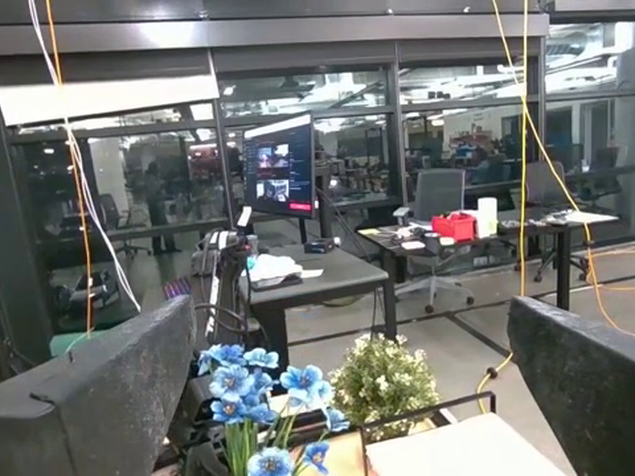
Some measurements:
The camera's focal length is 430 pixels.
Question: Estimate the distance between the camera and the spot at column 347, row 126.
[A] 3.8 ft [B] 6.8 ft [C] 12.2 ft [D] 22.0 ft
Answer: C

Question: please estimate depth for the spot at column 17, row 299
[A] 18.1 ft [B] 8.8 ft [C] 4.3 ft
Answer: B

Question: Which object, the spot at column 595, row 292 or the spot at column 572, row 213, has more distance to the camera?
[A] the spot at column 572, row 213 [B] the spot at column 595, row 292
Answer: B

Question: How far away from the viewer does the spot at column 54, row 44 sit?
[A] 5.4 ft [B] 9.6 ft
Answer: B

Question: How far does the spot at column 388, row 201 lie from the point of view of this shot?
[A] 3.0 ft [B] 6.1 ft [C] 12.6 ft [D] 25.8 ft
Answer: C

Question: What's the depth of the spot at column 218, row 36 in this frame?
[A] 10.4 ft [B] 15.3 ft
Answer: A

